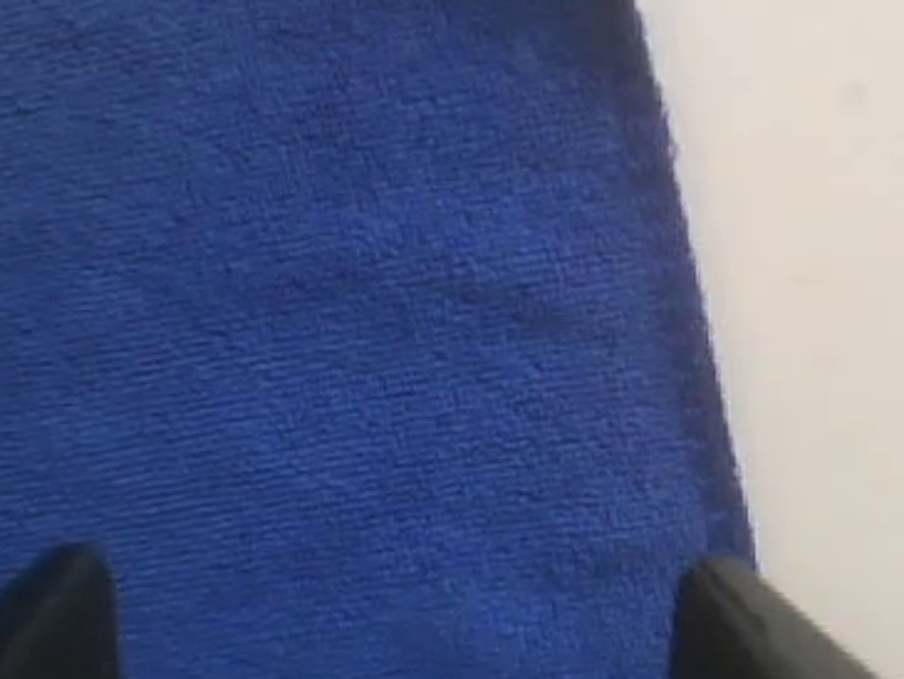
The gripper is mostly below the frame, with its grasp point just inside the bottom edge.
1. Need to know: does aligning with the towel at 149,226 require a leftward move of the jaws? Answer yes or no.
yes
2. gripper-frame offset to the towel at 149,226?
left 3.1 centimeters, up 2.6 centimeters, forward 5.8 centimeters
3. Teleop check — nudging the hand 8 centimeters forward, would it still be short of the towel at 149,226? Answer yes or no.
no
